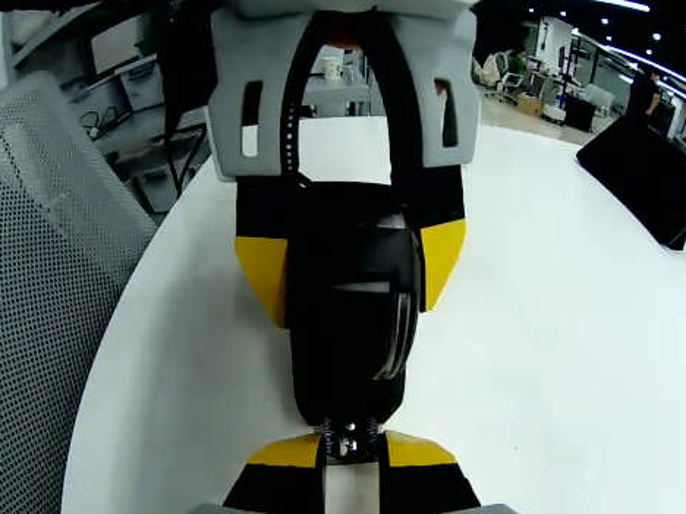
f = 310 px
**Give me the depth of point (585, 403).**
Roughly 11.9 centimeters.

**Point (138, 382) is how far from point (459, 337)?**
About 18.1 centimeters, straight-line.

**What distance separates point (525, 192) from the camera?**
Roughly 28.6 centimeters.

